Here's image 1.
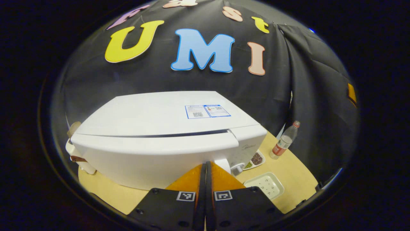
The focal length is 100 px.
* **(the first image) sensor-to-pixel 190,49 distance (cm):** 41.6
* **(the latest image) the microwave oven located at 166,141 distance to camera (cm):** 12.2
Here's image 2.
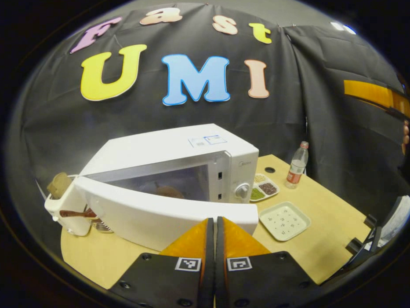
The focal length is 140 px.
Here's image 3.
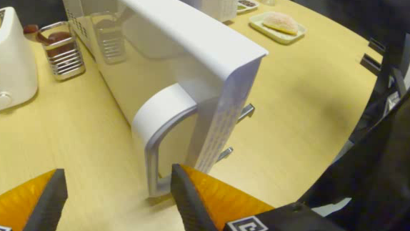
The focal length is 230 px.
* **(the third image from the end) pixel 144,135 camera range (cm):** 12.7
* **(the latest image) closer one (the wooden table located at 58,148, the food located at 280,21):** wooden table
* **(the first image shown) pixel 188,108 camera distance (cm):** 21.9
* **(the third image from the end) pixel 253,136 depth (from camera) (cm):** 15.2
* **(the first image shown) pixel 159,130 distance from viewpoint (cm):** 14.1
